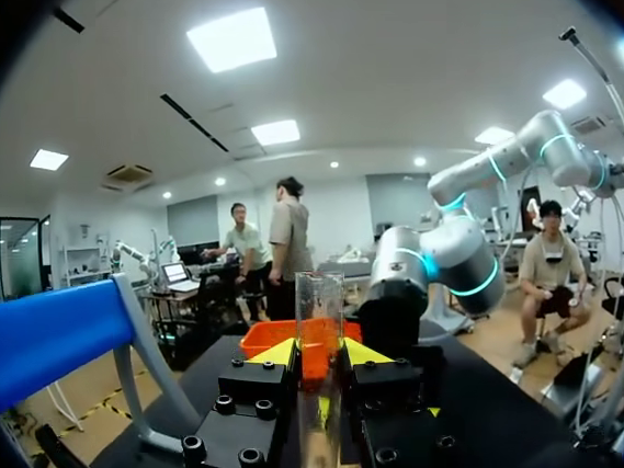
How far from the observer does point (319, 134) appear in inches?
129.26

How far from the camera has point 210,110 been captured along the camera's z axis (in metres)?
2.160

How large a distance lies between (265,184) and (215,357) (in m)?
5.105

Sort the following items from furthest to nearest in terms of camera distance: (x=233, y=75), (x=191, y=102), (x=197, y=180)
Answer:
(x=197, y=180) → (x=191, y=102) → (x=233, y=75)

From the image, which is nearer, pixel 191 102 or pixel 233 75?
pixel 233 75

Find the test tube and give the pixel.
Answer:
[319,340]

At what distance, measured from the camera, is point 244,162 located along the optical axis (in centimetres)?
380.0

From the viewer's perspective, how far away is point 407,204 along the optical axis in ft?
17.480

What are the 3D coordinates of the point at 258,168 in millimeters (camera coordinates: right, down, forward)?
(-1003, -1243, 4178)

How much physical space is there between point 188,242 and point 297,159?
347.9 cm

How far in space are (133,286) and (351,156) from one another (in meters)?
4.083

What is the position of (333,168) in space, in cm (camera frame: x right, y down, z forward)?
(44.8, -137.0, 469.8)

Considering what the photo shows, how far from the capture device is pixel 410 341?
0.231m

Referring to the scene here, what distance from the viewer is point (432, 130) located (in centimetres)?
309.7

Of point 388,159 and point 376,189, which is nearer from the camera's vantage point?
point 388,159

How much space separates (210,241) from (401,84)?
509.2 cm

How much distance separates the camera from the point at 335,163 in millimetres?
4438

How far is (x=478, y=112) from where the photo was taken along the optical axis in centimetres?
229.5
